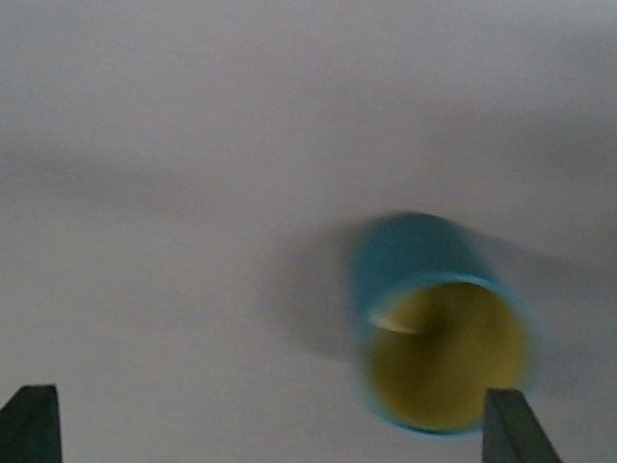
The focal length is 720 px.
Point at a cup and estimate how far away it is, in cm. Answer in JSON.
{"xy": [439, 326], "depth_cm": 40.6}
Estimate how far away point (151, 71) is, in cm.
39.1
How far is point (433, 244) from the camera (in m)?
0.362
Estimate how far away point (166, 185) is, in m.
0.405
